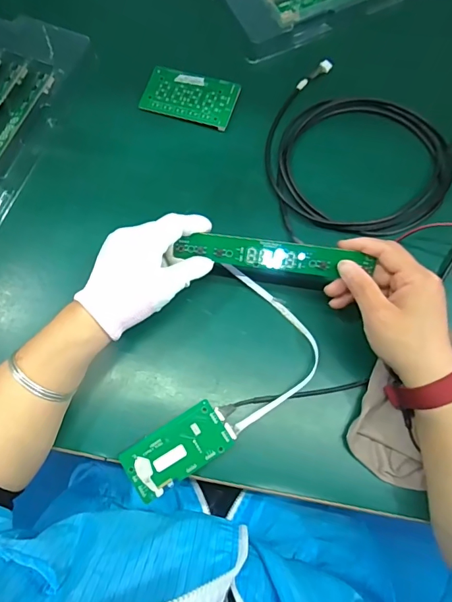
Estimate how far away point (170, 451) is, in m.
0.390
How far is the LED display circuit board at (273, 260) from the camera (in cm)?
39.2
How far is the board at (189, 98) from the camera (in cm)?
50.6
